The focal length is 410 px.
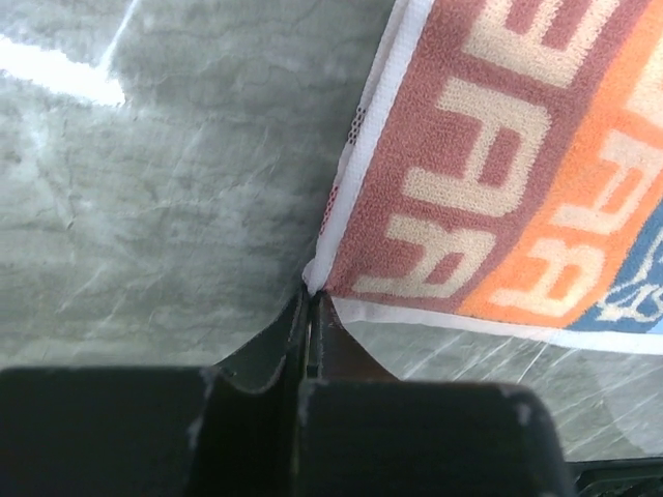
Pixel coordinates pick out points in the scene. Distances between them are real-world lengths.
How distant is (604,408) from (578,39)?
0.891 ft

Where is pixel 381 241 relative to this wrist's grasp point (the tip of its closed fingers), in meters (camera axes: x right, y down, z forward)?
(0.023, -0.021, -0.012)

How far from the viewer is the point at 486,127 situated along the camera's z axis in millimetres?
123

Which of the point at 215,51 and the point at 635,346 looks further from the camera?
the point at 635,346

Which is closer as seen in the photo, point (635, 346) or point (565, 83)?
point (565, 83)

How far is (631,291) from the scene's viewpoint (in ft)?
0.612

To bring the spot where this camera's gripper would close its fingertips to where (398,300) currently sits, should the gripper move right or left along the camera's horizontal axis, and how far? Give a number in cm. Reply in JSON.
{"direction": "right", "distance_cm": 3.2}

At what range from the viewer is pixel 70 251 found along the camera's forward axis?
12.1cm

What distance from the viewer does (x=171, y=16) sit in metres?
0.095

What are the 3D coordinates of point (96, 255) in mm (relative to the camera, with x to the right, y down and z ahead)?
(-72, 1, 124)

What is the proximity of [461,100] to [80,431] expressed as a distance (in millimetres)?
119

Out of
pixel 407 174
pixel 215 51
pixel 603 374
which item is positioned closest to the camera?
pixel 215 51

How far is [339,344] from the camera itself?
0.306ft

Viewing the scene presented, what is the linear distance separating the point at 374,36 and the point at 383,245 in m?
0.064

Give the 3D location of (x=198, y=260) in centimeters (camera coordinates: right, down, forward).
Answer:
(-4.4, 0.3, 13.4)

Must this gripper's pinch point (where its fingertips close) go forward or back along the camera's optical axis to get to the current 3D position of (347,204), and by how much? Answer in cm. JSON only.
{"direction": "back", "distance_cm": 2.0}

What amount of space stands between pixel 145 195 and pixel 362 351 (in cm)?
7.7

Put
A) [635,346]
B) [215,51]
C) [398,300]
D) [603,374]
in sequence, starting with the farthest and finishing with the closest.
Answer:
[603,374] > [635,346] > [398,300] > [215,51]

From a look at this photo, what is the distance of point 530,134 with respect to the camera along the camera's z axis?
0.127 metres

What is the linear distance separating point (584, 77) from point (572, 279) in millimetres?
85

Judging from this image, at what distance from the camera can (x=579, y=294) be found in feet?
0.583

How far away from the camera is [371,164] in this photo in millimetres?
124

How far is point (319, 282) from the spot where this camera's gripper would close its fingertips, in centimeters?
0.9

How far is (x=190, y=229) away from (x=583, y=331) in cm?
19.0

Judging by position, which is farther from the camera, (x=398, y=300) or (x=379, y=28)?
(x=398, y=300)

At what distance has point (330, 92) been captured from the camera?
0.115 m

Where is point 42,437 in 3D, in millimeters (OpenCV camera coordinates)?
(-22, 14, 31)
